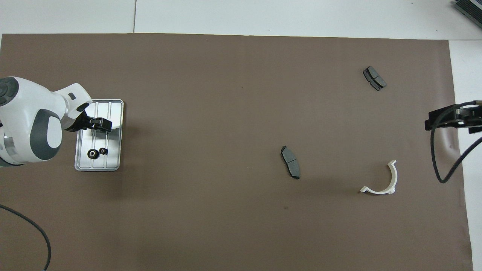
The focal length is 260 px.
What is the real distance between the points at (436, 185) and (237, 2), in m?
0.94
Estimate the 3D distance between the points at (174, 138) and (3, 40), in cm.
72.1
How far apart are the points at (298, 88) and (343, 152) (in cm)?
26.8
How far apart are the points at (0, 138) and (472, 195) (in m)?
1.31
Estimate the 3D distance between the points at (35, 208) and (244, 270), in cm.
70.1
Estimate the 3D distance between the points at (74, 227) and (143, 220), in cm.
21.6
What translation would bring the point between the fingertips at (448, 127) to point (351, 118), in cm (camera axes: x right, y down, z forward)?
-5.5, -4.2, 34.8
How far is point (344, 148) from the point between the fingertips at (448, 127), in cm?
35.5
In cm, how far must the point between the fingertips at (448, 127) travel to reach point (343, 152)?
35.7
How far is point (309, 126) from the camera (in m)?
0.89
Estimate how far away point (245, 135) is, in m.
0.89
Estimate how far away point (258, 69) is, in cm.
91.7
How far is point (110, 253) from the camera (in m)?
0.81
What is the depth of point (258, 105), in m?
0.90
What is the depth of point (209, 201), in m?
0.85
